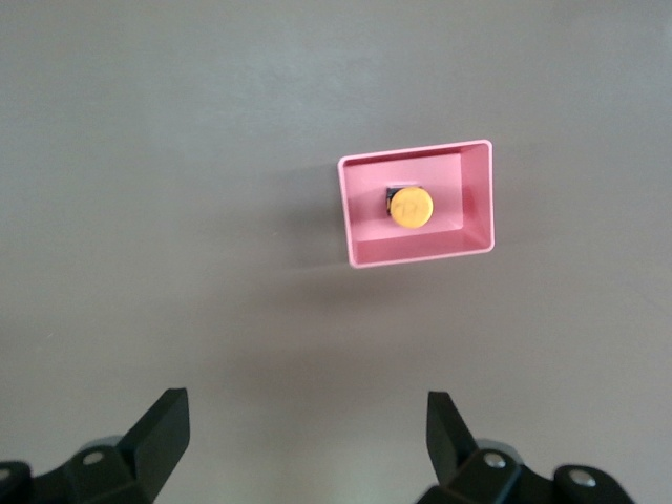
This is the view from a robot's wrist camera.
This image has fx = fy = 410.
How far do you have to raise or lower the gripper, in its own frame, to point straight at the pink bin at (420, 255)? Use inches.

up: 1.1

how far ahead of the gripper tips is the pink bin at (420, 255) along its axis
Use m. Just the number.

0.251

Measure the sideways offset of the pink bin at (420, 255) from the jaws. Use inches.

right: 3.8

